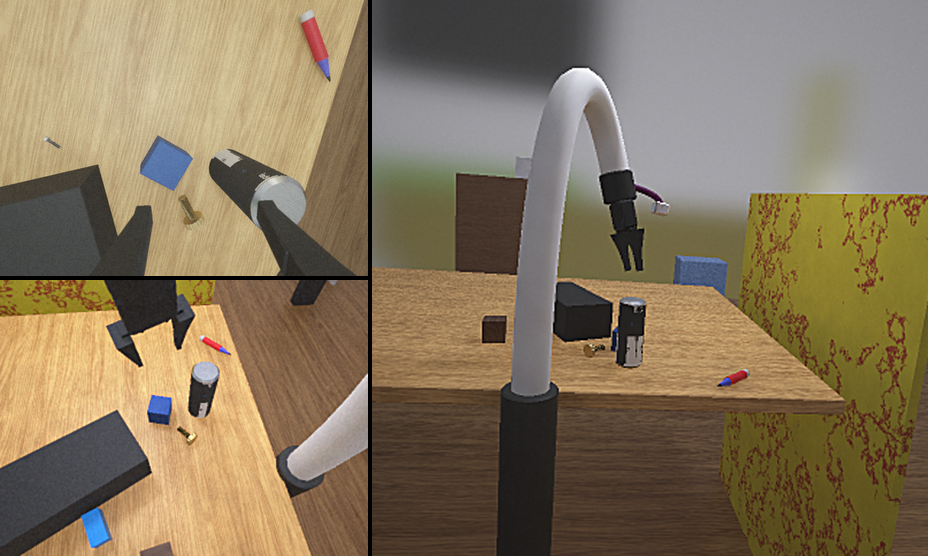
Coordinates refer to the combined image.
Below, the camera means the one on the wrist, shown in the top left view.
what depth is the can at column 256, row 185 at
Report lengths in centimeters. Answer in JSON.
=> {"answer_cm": 19.2}
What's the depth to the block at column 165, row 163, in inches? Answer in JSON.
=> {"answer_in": 10.1}
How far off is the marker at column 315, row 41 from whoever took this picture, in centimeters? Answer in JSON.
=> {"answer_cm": 30.2}
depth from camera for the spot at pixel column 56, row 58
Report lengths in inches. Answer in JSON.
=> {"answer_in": 10.4}
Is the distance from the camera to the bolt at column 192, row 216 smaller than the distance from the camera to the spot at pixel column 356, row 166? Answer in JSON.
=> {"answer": true}
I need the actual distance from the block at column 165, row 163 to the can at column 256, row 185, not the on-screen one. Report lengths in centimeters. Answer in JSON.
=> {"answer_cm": 10.7}
